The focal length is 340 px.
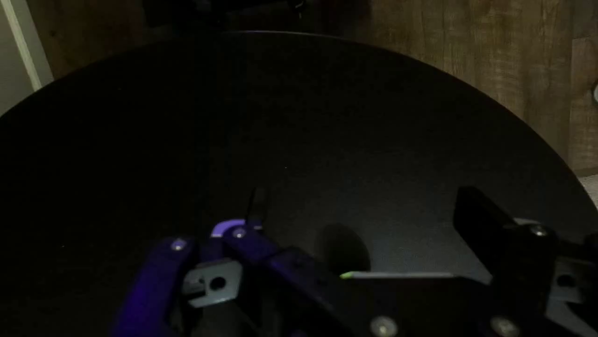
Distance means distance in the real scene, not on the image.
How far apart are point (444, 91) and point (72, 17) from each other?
1132 millimetres

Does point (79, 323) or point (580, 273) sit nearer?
point (580, 273)

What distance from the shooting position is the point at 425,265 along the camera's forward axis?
1.476 ft

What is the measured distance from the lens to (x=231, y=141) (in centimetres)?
40.8

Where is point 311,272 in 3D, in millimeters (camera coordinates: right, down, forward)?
(3, 26, 87)

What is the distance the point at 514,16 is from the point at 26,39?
1.469 m

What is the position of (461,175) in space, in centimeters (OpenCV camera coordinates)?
(19.5, 0.7, 41.8)

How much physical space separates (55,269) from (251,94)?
13.88 inches

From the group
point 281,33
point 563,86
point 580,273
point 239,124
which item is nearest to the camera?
point 580,273

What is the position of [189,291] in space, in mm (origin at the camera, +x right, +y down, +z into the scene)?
(-33, 36, 102)

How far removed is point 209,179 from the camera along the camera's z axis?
1.381 ft

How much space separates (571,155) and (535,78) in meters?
0.312

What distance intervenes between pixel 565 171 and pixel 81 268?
0.628 metres

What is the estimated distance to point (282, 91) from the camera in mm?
392

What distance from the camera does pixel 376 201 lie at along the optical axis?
0.427 m

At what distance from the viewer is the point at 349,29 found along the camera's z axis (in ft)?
3.489

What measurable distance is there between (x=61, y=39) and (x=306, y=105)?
3.426ft

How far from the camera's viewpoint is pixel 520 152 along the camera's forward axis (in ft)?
1.350

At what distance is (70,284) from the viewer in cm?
46.2

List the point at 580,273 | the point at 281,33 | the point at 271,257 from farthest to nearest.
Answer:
1. the point at 281,33
2. the point at 580,273
3. the point at 271,257

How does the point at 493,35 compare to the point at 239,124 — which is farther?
the point at 493,35

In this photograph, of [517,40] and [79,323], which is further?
[517,40]

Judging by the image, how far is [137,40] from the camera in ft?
3.451
